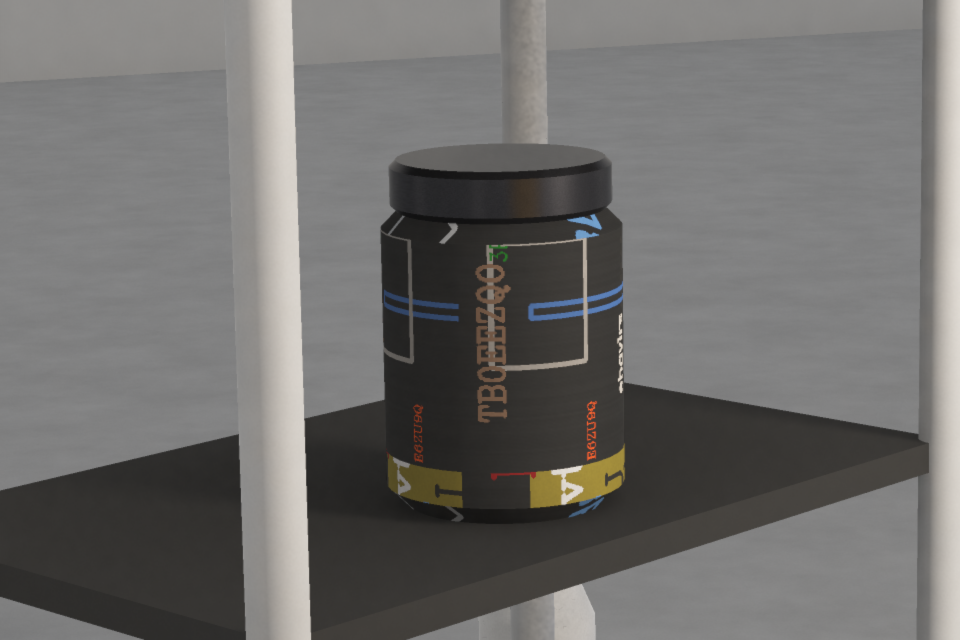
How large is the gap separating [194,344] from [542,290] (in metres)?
1.23

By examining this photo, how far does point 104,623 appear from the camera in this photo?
785 mm

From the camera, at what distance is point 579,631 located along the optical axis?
110.5cm

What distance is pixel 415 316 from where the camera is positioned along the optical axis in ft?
2.75

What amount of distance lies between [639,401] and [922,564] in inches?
4.60

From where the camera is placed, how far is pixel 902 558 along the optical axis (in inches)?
57.87

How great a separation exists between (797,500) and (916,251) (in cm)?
149.9

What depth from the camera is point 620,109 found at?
3.33 m

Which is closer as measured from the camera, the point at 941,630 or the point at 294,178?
the point at 294,178

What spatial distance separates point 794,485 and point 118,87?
2.84 metres

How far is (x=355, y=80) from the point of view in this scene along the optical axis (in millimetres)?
3681

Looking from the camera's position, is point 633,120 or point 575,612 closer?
point 575,612

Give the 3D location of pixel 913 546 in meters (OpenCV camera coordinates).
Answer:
(0.220, 0.115, 1.492)

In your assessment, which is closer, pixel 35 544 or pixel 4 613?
pixel 35 544

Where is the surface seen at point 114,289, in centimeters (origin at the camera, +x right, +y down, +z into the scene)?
(-28.1, -2.3, 225.9)

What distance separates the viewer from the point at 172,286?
7.437 feet

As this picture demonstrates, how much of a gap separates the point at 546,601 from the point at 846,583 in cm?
38.7

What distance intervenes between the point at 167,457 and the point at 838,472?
0.21 m

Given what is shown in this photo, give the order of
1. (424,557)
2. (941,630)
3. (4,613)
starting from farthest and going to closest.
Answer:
1. (4,613)
2. (941,630)
3. (424,557)

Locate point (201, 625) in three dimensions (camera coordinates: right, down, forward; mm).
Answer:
(-72, 79, 757)

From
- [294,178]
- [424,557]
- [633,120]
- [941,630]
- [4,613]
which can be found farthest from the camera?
[633,120]

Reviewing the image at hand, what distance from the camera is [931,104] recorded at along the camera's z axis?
91.4 cm

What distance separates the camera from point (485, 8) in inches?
155.98
